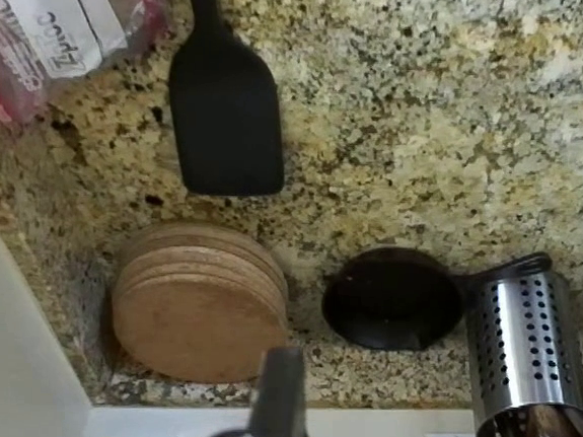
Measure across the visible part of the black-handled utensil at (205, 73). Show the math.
Actual size: about 8.4 cm
Opposite edges: (169, 78), (267, 67)
Apparent size = sqrt((267 - 169)^2 + (78 - 67)^2) = 99 px
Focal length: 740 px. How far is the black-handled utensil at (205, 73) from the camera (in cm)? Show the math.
Depth = focal length * actual size / apparent size = 740 * 8.4 / 99 = 62.8 cm
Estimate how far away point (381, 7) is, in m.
0.584
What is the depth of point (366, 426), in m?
0.864
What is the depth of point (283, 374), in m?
0.142
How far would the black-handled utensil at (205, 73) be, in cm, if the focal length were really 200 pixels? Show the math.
Depth = focal length * actual size / apparent size = 200 * 8.4 / 99 = 17.0 cm
